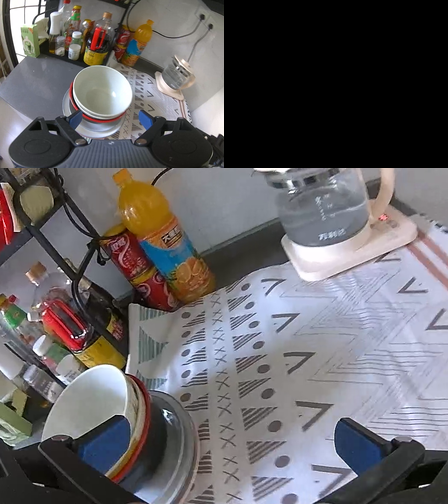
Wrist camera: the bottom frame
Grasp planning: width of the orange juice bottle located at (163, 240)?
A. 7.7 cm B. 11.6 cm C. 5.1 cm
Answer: A
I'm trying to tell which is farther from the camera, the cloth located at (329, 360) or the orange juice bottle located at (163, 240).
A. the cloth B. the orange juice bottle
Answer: B
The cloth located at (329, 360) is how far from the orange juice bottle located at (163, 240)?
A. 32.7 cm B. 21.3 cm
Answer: A
